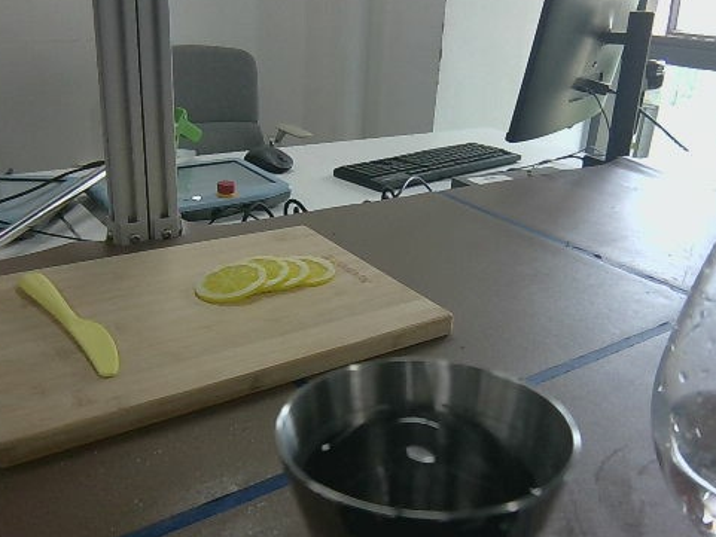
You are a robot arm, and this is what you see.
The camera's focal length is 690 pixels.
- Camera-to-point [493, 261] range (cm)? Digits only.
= 70.4
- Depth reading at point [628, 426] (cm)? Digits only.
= 44.5
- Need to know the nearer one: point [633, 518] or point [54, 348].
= point [633, 518]
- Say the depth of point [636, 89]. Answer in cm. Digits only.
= 125.0
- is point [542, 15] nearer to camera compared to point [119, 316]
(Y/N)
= N.
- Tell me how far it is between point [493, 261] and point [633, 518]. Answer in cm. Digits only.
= 36.6
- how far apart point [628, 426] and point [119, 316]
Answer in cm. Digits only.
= 36.5
